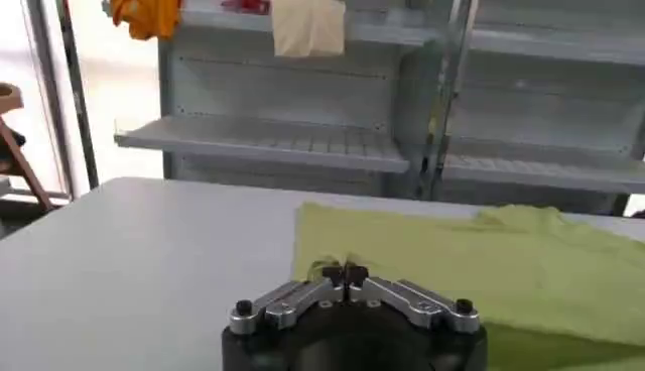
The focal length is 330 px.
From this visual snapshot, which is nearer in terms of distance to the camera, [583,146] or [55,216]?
[55,216]

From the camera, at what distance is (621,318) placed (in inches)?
12.76

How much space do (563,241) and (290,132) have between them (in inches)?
35.91

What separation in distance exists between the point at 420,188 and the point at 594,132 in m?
0.935

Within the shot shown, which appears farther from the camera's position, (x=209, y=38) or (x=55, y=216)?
(x=209, y=38)

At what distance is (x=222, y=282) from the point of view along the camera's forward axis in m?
0.324

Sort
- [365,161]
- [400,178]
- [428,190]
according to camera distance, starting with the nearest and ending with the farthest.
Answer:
[428,190]
[365,161]
[400,178]

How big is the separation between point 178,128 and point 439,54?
0.844m

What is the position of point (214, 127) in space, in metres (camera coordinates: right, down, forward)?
(-0.385, -0.219, 1.170)

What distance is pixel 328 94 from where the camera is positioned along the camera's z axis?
130.3 centimetres

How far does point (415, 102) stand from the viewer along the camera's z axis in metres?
1.011

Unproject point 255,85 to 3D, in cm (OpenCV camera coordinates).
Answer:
(-26.5, -40.7, 129.4)

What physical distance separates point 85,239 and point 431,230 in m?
0.427

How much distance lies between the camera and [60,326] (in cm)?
26.0

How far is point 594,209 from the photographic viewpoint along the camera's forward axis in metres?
1.408

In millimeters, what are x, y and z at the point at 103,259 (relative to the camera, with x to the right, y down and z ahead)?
(-228, 72, 342)

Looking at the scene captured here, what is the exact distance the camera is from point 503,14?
1210mm

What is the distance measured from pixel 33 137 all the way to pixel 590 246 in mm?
2223

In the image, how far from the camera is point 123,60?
4.695 feet

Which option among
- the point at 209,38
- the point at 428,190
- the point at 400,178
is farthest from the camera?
the point at 209,38

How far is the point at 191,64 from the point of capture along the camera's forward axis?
1.272 meters

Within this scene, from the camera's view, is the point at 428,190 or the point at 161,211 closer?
the point at 161,211

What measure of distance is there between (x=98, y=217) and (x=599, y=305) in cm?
58.2
